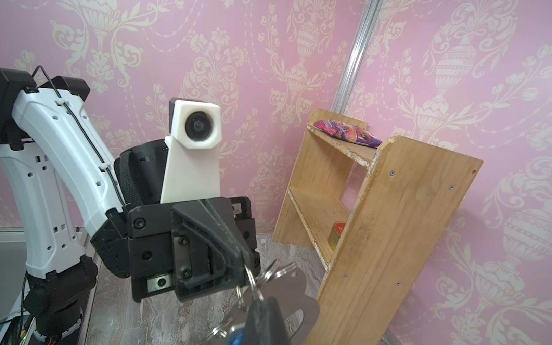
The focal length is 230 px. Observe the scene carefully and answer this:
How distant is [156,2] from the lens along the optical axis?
0.56 m

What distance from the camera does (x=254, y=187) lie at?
0.88 metres

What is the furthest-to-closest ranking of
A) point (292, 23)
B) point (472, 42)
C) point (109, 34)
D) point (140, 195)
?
point (292, 23) > point (472, 42) > point (109, 34) > point (140, 195)

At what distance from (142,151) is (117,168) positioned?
49 mm

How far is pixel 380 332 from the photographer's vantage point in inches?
21.51

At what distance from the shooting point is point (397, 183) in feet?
1.36

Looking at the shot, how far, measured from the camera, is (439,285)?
1.945ft

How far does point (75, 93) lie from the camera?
30.8 cm

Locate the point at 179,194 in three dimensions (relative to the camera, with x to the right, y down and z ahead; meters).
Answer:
(-0.078, 0.016, 0.180)

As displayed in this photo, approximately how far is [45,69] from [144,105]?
0.21 meters

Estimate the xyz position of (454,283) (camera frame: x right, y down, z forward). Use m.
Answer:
(0.422, 0.247, 0.565)

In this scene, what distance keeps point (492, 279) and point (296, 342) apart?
57.8 cm

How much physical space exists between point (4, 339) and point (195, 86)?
633mm

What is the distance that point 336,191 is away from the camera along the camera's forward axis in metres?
0.86

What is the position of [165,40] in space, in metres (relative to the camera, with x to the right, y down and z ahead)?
(-0.289, -0.322, 0.595)

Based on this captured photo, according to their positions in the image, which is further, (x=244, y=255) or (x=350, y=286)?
(x=350, y=286)

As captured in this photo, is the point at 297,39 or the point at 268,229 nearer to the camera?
the point at 297,39

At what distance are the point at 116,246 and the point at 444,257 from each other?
0.70 m

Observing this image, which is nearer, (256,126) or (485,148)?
(485,148)

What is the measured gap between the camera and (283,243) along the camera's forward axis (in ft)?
2.93

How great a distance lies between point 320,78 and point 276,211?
512 mm

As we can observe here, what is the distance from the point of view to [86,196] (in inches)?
10.15

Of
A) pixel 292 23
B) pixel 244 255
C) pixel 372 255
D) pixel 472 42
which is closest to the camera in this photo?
pixel 244 255
